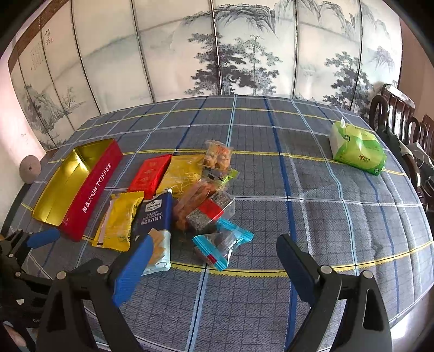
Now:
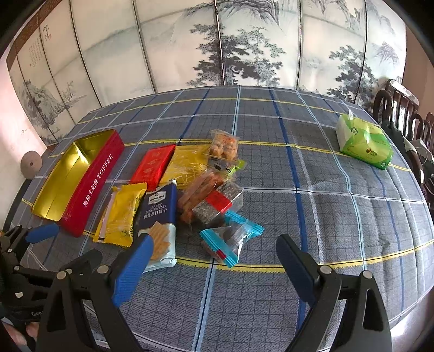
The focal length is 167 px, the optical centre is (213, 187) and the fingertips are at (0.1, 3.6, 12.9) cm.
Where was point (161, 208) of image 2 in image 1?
[157, 215]
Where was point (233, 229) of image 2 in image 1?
[223, 235]
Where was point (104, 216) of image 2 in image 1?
[103, 222]
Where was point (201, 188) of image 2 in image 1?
[195, 197]
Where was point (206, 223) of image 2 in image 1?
[199, 230]
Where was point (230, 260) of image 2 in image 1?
[221, 265]
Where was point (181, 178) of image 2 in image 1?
[176, 187]
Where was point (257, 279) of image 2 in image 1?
[248, 283]
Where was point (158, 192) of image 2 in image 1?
[154, 200]
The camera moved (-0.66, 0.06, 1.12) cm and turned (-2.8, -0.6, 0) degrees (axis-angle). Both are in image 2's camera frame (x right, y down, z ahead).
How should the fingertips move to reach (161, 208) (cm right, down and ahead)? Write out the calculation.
In image 1: (157, 215)
Lens distortion: small
Without the rotation = (157, 215) rotated by (2.8, 0.6, 0) degrees = (159, 207)
Parallax in x = 159 - 161 = -2 px, too small to triangulate
Depth ~ 19.7 cm
Right of the camera ~ -6.4 cm
Down from the camera ~ 2.6 cm
Offset = (right, down, depth) - fingertips = (-6.4, 2.6, 19.7) - (0.1, 3.6, 12.9) = (-6.5, -1.0, 6.8) cm
Between the fingers? no
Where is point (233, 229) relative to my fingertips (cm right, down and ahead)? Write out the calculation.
In image 1: (223, 235)
Lens distortion: small
Without the rotation = (223, 235) rotated by (2.8, 0.6, 0) degrees = (225, 226)
Parallax in x = 225 - 233 = -8 px, too small to triangulate
Depth ~ 15.0 cm
Right of the camera = (x - centre x) * depth / focal length = (233 - 213) * 15.0 / 167 = 1.8 cm
Down from the camera = (y - centre y) * depth / focal length = (229 - 187) * 15.0 / 167 = 3.8 cm
Offset = (right, down, depth) - fingertips = (1.8, 3.8, 15.0) - (0.1, 3.6, 12.9) = (1.7, 0.2, 2.1) cm
Between the fingers? no
